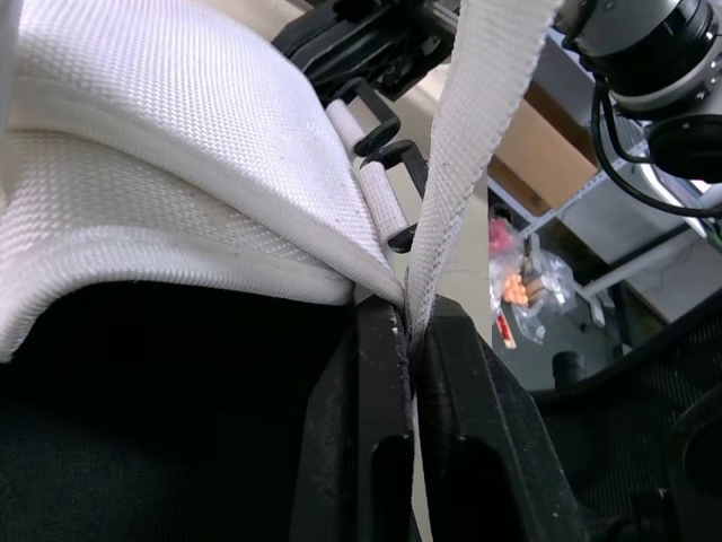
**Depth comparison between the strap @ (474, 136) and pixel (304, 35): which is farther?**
Pixel (304, 35)

